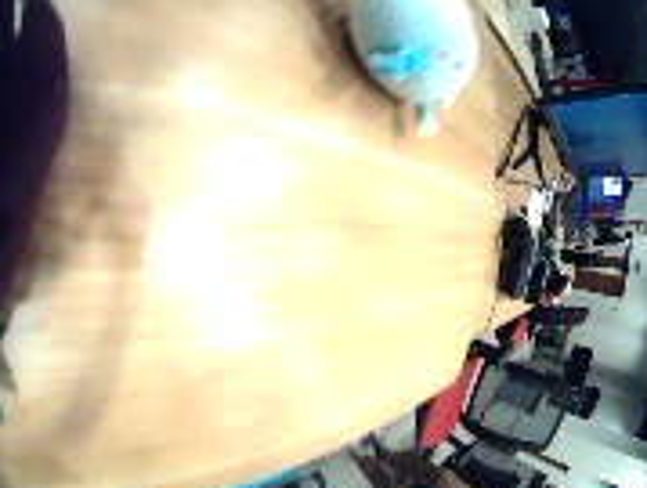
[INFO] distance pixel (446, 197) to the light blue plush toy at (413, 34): 21.1 cm
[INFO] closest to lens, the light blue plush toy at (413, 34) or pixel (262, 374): the light blue plush toy at (413, 34)
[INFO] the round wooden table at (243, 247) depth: 17.8 cm
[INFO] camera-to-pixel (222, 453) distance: 18.4 cm
